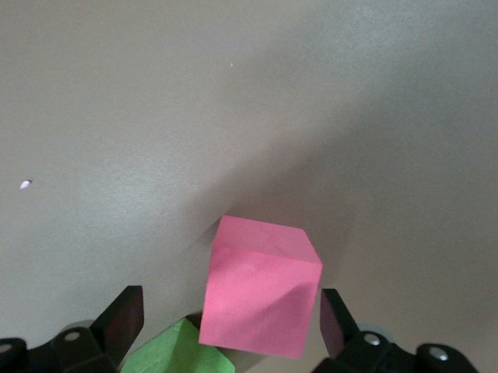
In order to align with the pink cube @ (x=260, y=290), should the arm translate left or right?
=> right
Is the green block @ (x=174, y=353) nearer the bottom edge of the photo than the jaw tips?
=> yes
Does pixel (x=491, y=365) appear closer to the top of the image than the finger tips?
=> no
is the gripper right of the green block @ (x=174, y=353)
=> yes
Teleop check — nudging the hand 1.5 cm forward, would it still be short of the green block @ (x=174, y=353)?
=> yes
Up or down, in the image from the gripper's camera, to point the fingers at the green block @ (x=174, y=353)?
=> down
